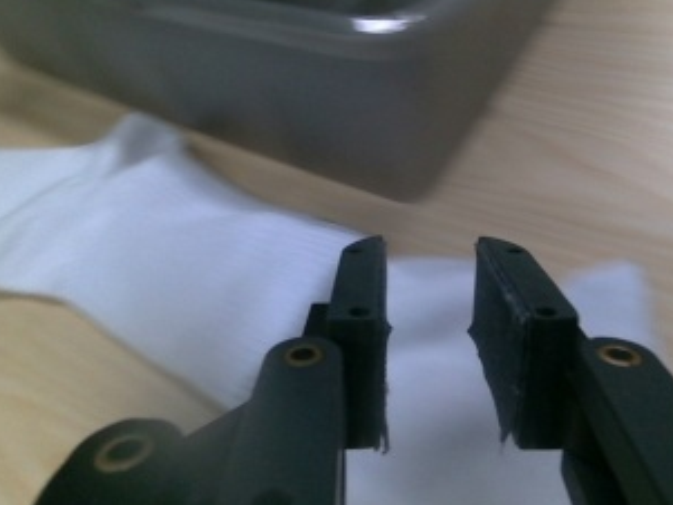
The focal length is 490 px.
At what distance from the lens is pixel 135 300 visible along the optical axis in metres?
0.19

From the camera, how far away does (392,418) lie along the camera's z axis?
0.463 feet

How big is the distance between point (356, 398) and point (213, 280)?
11.4 cm

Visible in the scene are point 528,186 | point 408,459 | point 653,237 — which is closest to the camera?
point 408,459

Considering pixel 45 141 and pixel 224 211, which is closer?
pixel 224 211

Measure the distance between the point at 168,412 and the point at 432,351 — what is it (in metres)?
0.09

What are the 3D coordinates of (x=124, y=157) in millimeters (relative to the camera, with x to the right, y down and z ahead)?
(-95, -43, 229)

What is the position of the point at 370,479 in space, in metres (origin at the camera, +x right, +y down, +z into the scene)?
(0.009, 0.061, 0.130)

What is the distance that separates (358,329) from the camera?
7.4cm

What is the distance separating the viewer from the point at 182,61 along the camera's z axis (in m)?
0.18

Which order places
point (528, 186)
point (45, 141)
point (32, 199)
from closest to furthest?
1. point (528, 186)
2. point (32, 199)
3. point (45, 141)

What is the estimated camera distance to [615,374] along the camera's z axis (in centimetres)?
6.2

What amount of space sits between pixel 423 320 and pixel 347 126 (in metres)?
0.07

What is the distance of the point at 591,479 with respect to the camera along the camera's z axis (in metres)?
0.06

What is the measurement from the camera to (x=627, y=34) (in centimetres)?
22.0

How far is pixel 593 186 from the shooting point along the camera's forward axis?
0.17m

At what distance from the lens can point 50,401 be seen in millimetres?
170

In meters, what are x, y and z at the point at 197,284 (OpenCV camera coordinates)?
(-0.049, 0.012, 0.181)

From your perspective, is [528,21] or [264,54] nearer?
[264,54]

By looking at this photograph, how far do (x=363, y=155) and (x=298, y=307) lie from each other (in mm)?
57

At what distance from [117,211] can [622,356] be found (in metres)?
0.20

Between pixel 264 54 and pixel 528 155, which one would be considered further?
pixel 528 155

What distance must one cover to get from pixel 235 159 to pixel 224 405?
11.2cm
